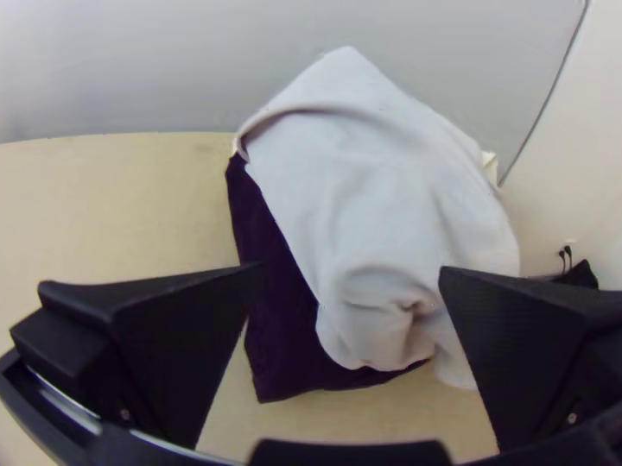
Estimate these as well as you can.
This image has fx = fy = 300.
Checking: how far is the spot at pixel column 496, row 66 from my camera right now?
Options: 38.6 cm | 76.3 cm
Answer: 38.6 cm
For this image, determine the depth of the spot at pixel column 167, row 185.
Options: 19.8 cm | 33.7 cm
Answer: 33.7 cm
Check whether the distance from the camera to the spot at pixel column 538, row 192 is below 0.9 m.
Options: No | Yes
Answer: Yes
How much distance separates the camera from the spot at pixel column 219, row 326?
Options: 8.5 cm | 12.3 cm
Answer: 8.5 cm
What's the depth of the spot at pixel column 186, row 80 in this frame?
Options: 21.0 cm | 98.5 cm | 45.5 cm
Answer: 45.5 cm
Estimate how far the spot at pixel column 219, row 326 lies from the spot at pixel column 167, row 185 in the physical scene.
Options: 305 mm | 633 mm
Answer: 305 mm
